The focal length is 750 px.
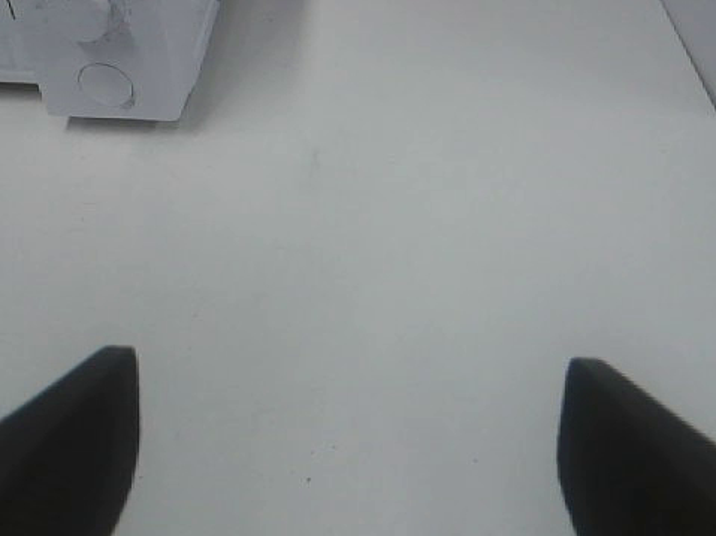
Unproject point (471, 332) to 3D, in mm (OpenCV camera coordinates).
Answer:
(66, 37, 438)

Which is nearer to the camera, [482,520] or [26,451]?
[26,451]

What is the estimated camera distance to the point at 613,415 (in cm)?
10.5

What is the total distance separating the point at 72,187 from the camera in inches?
19.58

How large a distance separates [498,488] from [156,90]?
1.057 feet

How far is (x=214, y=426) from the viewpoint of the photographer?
1.305ft

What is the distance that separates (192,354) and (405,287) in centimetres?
13.1

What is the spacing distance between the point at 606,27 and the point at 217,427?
1.557 feet

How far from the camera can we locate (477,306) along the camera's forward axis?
1.474ft

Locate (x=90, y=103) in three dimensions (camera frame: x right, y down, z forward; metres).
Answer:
(-0.179, -0.110, 0.497)

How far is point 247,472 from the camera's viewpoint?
1.256ft

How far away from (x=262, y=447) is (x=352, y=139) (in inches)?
9.39

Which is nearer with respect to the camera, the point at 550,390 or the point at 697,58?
the point at 550,390

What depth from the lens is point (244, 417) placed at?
1.315ft

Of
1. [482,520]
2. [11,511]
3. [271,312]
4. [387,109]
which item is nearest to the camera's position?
[11,511]

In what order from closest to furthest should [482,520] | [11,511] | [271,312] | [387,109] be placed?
[11,511], [482,520], [271,312], [387,109]

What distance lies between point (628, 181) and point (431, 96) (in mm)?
158

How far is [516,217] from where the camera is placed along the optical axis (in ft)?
1.62

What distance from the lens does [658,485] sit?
0.09m

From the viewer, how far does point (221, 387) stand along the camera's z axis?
41.2 centimetres

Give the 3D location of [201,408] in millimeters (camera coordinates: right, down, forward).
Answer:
(-83, 74, 403)

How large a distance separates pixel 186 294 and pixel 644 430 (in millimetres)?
376
